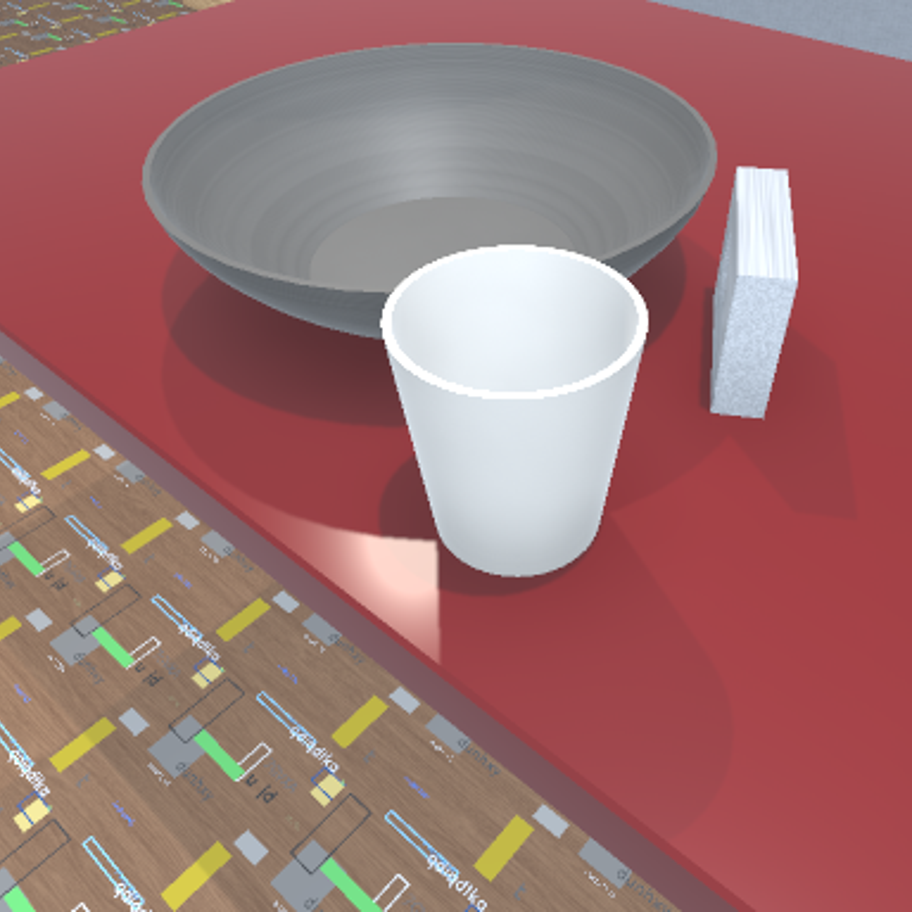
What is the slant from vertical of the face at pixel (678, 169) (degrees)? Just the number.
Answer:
35
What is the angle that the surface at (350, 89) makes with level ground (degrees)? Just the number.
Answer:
58
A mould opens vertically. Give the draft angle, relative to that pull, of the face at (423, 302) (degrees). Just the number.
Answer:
6
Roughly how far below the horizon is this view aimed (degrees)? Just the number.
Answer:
44
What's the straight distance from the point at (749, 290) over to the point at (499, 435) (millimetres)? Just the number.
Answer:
125
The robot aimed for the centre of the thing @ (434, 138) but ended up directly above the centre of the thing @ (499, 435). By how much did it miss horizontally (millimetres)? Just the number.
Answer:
170
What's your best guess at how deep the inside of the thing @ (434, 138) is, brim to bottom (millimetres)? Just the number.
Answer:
62
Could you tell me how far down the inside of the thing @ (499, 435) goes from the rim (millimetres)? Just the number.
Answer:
81
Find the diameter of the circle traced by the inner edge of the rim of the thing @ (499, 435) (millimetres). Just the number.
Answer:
72
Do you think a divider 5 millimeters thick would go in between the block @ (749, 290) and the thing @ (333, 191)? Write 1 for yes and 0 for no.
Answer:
1
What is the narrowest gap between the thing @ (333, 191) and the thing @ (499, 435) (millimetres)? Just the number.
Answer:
9
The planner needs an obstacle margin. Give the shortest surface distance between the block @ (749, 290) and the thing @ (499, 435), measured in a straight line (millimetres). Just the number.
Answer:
58
